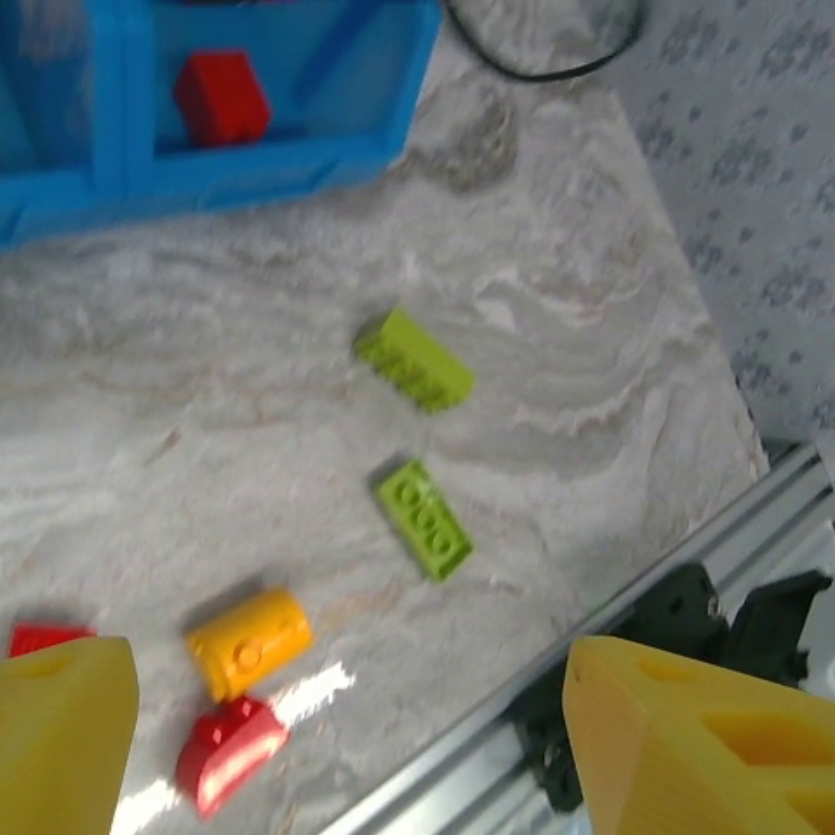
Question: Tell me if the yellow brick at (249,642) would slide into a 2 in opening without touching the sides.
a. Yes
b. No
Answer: a.

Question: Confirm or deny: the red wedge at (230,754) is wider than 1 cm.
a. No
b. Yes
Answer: b.

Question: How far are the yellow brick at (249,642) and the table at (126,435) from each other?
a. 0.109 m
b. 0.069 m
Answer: a.

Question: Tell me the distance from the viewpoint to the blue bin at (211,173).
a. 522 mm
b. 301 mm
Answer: b.

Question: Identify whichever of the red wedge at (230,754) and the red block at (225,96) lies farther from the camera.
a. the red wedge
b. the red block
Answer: b.

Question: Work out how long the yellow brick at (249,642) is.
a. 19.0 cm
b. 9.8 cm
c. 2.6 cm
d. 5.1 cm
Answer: d.

